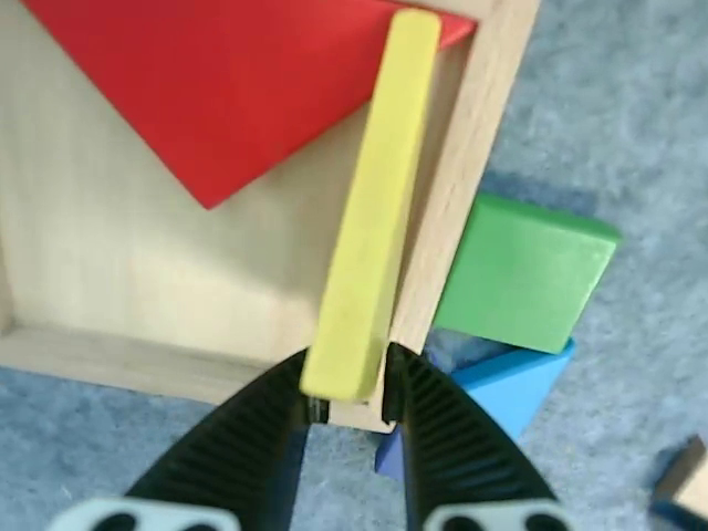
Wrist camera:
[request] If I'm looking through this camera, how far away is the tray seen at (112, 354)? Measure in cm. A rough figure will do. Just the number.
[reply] 14
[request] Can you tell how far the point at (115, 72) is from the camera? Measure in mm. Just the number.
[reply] 99
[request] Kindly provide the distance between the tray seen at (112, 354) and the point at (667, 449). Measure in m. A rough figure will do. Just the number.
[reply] 0.17
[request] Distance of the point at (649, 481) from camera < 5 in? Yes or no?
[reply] no
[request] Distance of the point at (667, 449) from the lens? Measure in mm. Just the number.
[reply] 161
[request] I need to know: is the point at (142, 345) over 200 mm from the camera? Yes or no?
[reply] no
